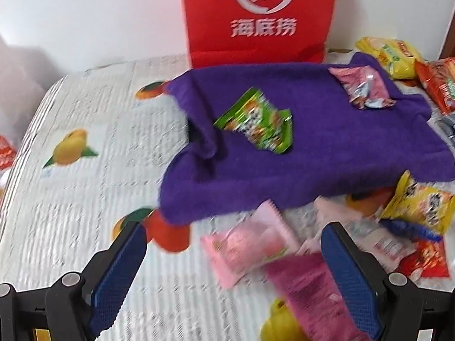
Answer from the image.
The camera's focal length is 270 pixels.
Reading the picture upward from its lower edge, which comes last, the green packet near [268, 128] or the pink packet near [260, 239]?

the green packet

To slide the purple towel near [345, 149] to the horizontal centre of the photo, which way should it move, right or left?

left

With columns numbered from the right edge, is the column shift that would bring the purple towel near [345, 149] to the centre positive or negative?

positive

